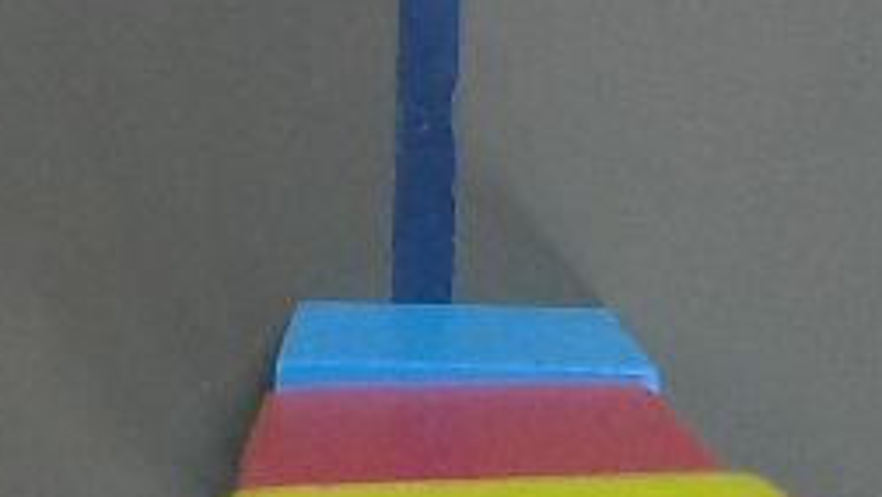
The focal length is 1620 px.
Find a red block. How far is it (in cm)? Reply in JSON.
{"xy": [362, 435], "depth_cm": 18.2}
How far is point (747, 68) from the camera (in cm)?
26.0
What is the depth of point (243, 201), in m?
0.261
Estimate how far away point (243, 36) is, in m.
0.261
